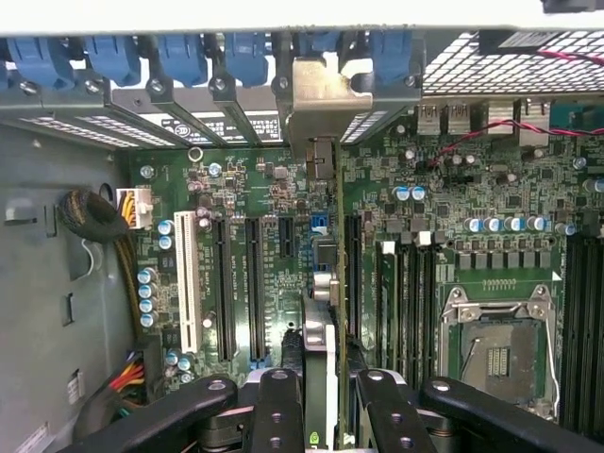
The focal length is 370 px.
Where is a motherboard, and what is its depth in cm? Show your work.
Location: (456, 235)
Edge pixels: (137, 240), (565, 271)
Apparent size = sqrt((565 - 137)^2 + (271 - 240)^2) = 429 px
Actual size ≈ 27.5 cm
Depth = focal length * actual size / apparent size = 370 * 27.5 / 429 = 23.7 cm
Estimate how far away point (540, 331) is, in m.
0.241
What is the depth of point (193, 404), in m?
0.089
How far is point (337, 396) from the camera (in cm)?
12.8
